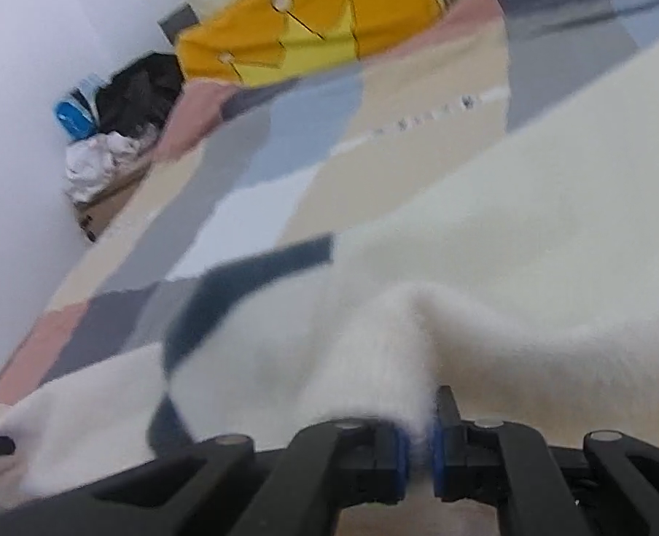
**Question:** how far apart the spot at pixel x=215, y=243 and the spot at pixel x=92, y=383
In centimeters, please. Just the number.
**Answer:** 24.7

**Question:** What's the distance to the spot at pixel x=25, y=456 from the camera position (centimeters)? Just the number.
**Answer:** 42.9

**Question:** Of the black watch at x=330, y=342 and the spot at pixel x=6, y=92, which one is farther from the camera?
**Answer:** not in view

